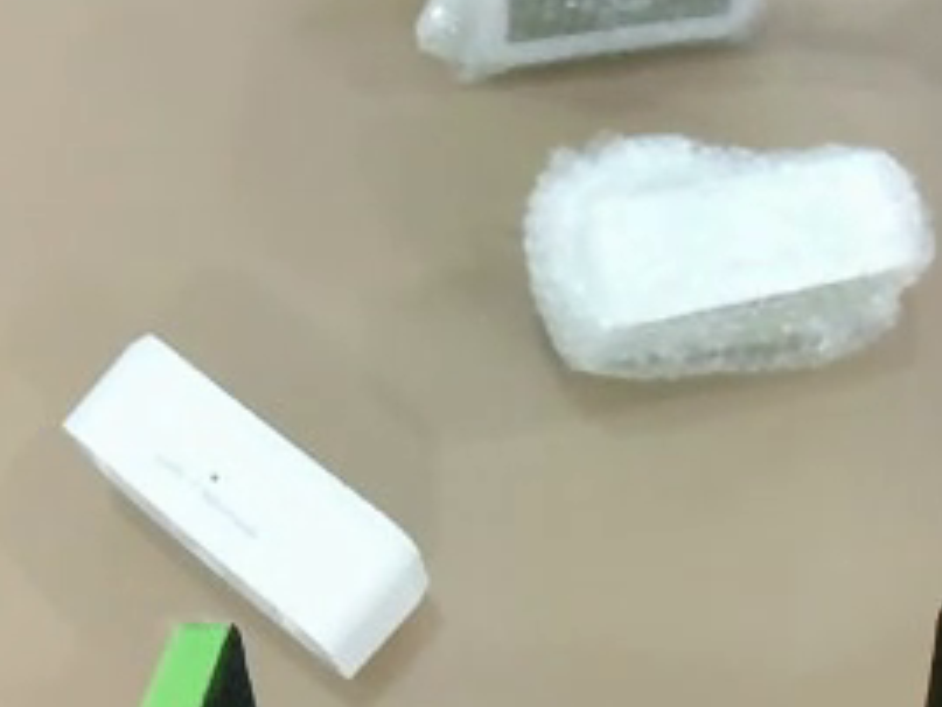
Operator: Of left or right, which half of the picture lacks the bare clock?
Robot: right
Operator: If you cut the photo in half but wanted to keep the bare clock, which half would you keep, right or left?
Robot: left
